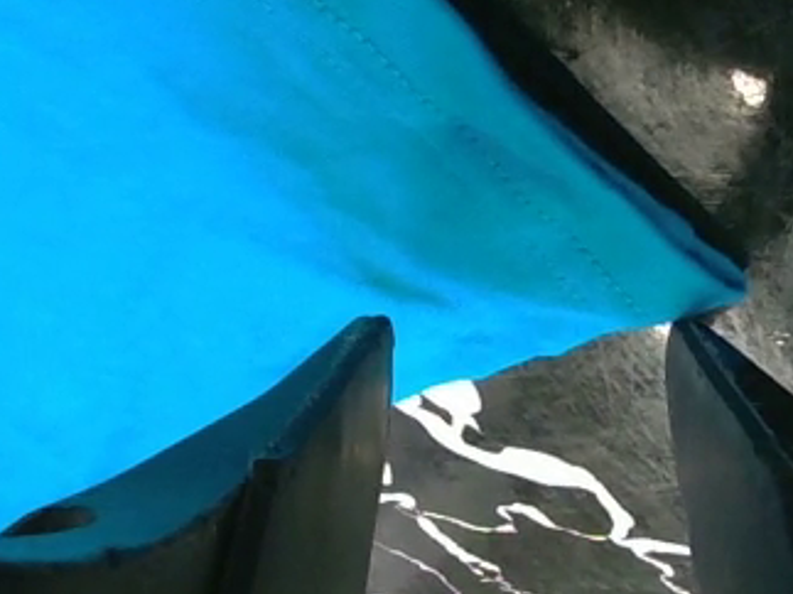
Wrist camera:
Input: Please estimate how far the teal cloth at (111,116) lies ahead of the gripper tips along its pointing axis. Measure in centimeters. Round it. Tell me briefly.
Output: Around 3cm forward.
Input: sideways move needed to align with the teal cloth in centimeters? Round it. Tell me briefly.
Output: Looks like 6cm to the left.
